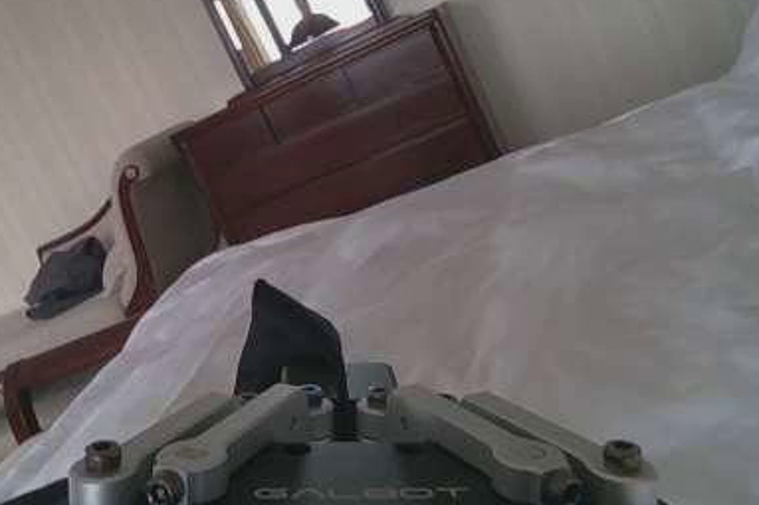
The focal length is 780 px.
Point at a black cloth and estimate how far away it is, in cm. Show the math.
Pixel: (70, 280)
Opposite edges: (26, 300), (106, 256)
Size in the image = sqrt((106 - 26)**2 + (300 - 256)**2) = 91 px
Physical size ~ 40.8 cm
Distance = focal length * physical size / size in the image = 780 * 40.8 / 91 = 349.7 cm
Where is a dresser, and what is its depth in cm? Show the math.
Pixel: (373, 117)
Opposite edges: (200, 182), (465, 76)
Size in the image = sqrt((465 - 200)**2 + (182 - 76)**2) = 285 px
Physical size ~ 111.8 cm
Distance = focal length * physical size / size in the image = 780 * 111.8 / 285 = 306.0 cm
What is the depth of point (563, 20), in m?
3.09
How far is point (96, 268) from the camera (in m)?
3.37
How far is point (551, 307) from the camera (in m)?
0.70
